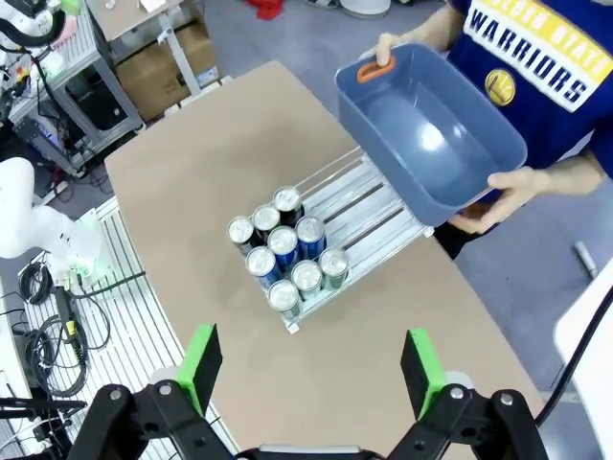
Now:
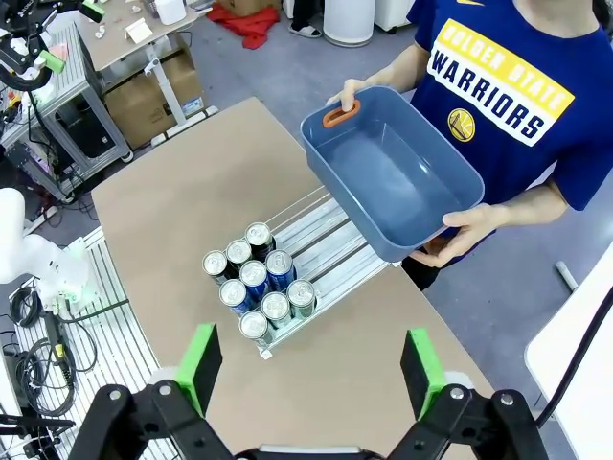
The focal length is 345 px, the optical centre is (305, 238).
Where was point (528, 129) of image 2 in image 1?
[570, 93]
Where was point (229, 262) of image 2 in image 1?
[255, 229]
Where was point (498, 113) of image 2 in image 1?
[540, 75]
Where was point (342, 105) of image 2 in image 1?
[377, 60]
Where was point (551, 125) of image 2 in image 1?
[593, 90]
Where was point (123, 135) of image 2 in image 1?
[135, 107]
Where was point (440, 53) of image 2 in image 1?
[478, 11]
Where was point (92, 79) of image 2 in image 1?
[103, 50]
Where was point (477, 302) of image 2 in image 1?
[498, 278]
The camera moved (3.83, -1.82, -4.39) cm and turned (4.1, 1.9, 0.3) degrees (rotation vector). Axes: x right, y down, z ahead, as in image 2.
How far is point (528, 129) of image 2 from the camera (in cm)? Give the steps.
Same point in image 1: (570, 93)
Lens distortion: too large to triangulate
Depth ≈ 44.8 cm
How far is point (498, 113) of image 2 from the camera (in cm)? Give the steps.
Same point in image 1: (540, 75)
Lens distortion: too large to triangulate
Depth ≈ 47.2 cm
